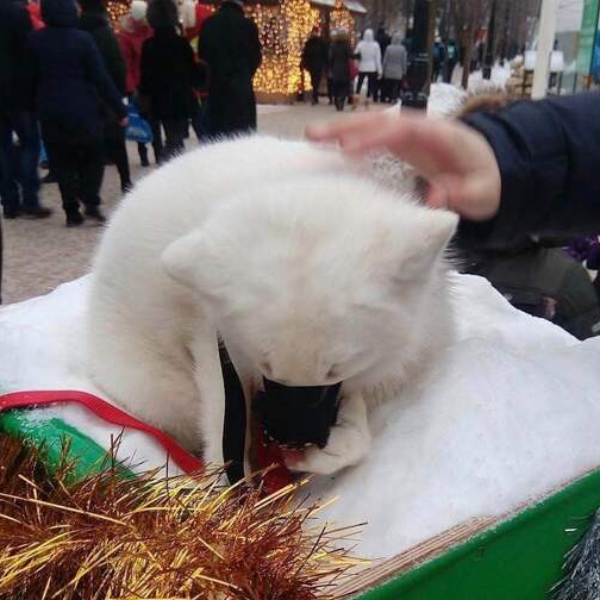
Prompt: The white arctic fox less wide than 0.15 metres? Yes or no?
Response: no

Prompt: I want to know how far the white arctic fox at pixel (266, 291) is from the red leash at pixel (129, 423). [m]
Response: 0.190 metres

